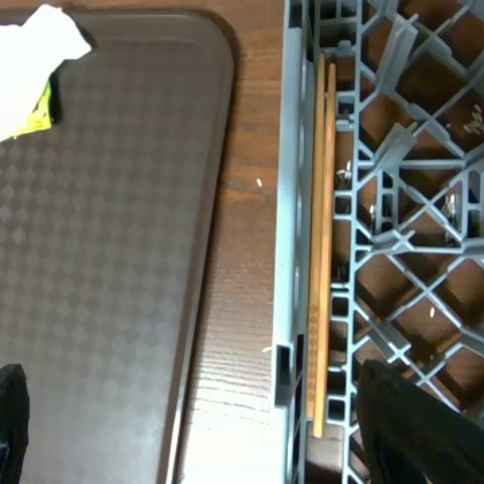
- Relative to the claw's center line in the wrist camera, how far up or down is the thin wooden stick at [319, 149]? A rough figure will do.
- up 7 mm
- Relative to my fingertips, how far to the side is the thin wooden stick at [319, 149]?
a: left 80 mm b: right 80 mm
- b
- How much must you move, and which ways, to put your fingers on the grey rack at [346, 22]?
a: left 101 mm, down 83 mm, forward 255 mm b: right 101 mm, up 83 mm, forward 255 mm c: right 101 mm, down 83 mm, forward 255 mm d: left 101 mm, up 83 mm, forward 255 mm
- b
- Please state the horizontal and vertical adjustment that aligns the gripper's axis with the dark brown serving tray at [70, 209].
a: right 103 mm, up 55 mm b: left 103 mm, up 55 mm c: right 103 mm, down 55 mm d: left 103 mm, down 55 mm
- d
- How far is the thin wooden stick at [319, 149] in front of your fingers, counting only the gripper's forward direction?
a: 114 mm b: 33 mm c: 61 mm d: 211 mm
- d
